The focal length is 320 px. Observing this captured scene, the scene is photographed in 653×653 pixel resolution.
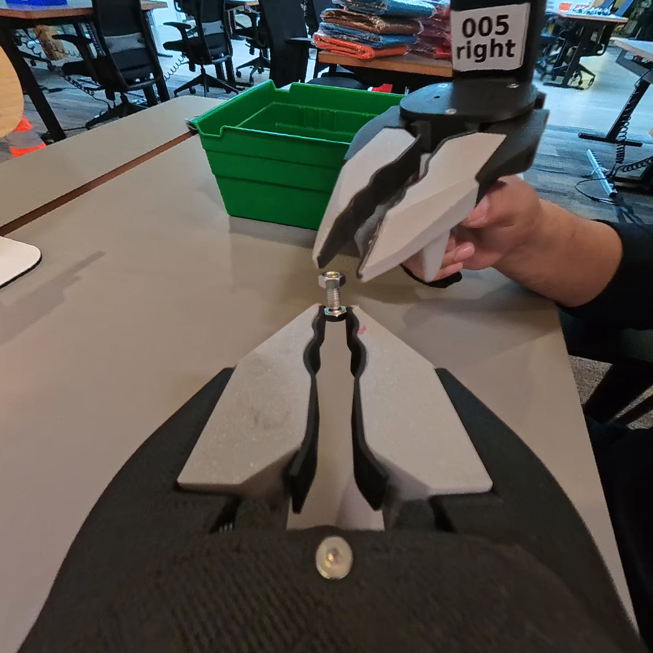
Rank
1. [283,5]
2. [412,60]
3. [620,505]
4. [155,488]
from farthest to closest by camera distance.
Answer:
1. [283,5]
2. [412,60]
3. [620,505]
4. [155,488]

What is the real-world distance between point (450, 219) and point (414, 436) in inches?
4.03

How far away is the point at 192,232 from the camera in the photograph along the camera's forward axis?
37.9cm

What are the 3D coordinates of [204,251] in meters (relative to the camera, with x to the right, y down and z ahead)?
(-0.131, -0.080, 0.352)

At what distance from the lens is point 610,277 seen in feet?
0.898

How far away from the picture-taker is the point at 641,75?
90.67 inches

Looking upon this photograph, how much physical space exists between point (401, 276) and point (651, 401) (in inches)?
37.32

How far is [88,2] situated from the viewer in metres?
2.210

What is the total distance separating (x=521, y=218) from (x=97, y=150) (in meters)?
0.628

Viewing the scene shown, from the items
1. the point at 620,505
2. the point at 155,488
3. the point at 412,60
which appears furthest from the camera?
the point at 412,60

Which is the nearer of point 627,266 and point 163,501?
point 163,501

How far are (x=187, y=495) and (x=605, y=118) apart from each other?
17.333 feet

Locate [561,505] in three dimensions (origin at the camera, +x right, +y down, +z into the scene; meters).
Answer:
(0.046, 0.035, 0.058)

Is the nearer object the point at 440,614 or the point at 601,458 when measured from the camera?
the point at 440,614

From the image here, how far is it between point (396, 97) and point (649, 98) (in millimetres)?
5914

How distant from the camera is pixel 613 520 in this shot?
0.845 feet

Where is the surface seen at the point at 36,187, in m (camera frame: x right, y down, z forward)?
(-0.383, -0.183, 0.442)

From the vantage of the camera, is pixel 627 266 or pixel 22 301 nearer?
pixel 627 266

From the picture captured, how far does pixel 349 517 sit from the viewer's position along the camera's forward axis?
0.177 metres

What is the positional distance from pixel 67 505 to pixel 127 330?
0.445 feet

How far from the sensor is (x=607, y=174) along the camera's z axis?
7.882 feet

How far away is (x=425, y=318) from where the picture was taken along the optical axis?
0.290m

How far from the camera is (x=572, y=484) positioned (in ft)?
0.623
